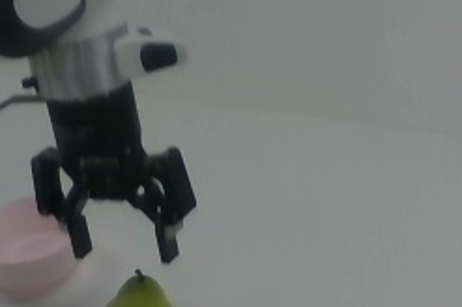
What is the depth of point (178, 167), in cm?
96.2
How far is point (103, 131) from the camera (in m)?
0.941
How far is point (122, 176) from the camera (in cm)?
97.1
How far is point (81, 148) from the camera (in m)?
0.947
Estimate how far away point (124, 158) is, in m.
0.963
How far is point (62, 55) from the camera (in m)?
0.909
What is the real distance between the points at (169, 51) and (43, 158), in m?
0.158
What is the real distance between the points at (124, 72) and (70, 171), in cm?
11.8
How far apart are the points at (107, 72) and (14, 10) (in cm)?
12.6
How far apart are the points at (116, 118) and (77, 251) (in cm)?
15.2
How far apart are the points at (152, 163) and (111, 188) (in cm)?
4.3
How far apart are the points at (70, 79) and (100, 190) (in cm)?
11.8
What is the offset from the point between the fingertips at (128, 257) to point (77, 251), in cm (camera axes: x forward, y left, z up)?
0.9, 4.6, 0.4
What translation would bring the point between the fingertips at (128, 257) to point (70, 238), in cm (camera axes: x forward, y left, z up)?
0.7, 5.3, 1.6
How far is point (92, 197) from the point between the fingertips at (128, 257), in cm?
6.7
